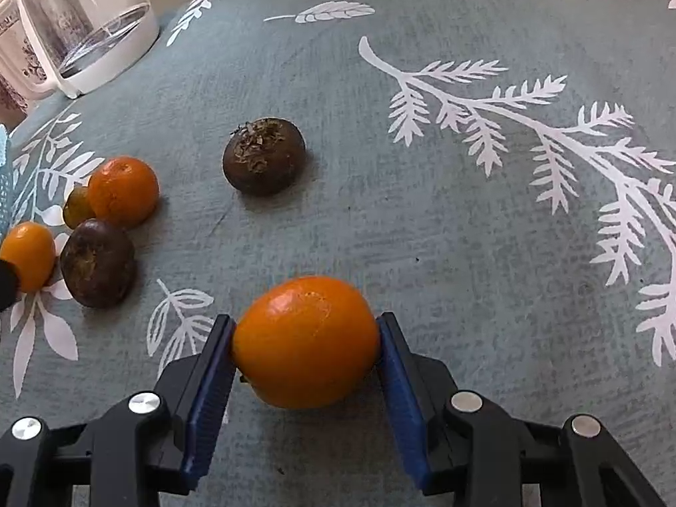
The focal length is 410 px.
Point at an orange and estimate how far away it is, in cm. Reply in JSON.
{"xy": [308, 342], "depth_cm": 10.0}
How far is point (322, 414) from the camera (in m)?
0.119
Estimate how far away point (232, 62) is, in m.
0.297
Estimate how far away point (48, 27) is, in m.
0.375
